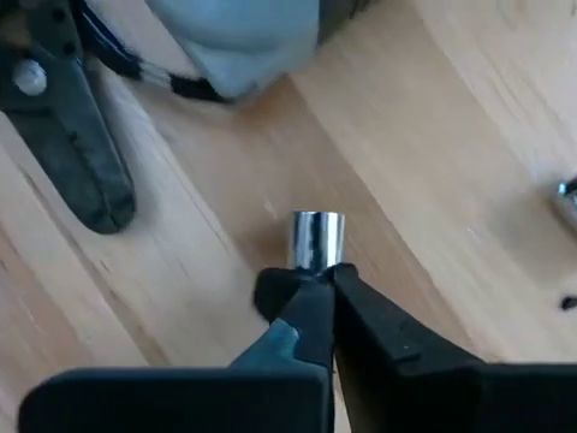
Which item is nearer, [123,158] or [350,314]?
[350,314]

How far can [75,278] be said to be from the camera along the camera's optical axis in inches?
4.82

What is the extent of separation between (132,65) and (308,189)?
0.197ft

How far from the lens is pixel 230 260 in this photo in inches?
4.75

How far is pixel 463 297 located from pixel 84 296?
11.7 centimetres

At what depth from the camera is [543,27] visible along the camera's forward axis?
0.389 ft

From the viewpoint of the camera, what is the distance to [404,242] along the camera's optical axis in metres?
0.12

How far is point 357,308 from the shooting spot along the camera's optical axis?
78mm

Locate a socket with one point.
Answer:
[316,238]

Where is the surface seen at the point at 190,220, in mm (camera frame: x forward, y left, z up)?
(121, 30, -1)

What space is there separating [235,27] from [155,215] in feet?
0.20

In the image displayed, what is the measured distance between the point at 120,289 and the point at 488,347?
0.12 meters

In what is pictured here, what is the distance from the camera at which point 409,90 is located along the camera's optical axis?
0.12 meters

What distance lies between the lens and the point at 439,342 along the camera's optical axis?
6.4 cm

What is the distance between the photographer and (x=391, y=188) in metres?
0.12

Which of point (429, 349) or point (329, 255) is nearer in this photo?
point (429, 349)

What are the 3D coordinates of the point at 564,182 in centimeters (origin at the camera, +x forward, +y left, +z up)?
(11.6, -8.4, 1.0)
